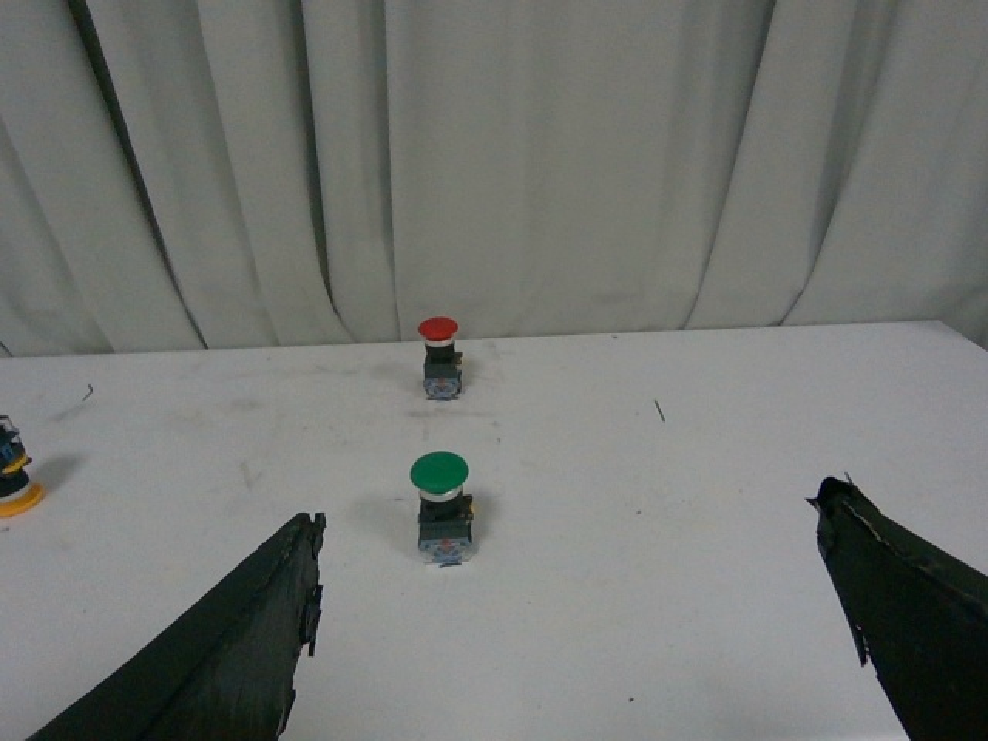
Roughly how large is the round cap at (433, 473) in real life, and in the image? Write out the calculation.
Physical span ≈ 3.6 cm
Edges: (412, 481), (464, 464)
Span in the image = √((464 - 412)² + (481 - 464)²) = 55 px
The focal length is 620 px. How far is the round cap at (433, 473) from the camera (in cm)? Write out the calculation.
Distance from the camera = focal length · physical span / span in the image = 620 · 3.6 / 55 = 40.6 cm
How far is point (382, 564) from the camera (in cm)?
43.4
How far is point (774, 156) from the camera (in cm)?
58.8
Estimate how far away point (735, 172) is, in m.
0.597
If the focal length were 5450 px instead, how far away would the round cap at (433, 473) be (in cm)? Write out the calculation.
Distance from the camera = focal length · physical span / span in the image = 5450 · 3.6 / 55 = 356.7 cm
